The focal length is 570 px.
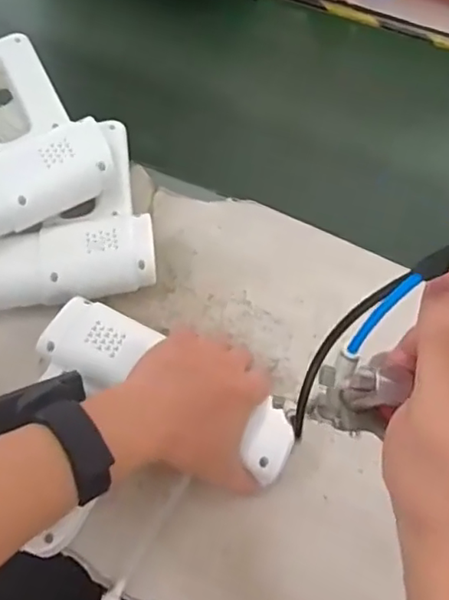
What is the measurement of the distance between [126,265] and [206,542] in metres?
0.225

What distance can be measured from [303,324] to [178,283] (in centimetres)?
12.6

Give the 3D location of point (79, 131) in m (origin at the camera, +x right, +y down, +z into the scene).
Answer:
(-0.133, -0.154, 0.487)

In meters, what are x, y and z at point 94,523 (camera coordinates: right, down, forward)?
(-0.103, 0.166, 0.462)

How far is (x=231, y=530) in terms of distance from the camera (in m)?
0.479

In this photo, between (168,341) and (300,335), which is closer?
(168,341)

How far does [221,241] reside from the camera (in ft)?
1.898

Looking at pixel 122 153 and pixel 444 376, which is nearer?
pixel 444 376

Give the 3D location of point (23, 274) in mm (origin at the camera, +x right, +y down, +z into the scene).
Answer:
(-176, -24, 479)

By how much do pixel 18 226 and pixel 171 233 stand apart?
0.512ft

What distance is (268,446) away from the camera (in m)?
0.453

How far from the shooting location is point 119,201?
53.0 centimetres

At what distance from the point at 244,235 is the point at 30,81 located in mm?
261

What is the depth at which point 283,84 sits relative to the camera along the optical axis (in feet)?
2.821

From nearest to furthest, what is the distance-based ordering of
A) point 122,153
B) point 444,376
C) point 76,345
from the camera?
point 444,376 < point 76,345 < point 122,153

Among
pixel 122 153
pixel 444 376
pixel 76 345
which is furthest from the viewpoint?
pixel 122 153

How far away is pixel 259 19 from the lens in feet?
2.705

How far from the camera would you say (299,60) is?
846 mm

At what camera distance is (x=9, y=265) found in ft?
1.559

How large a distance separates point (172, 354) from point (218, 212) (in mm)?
199

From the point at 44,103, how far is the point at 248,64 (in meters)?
0.450

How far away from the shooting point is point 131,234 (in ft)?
1.643

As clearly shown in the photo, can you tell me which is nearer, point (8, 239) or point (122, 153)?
point (8, 239)
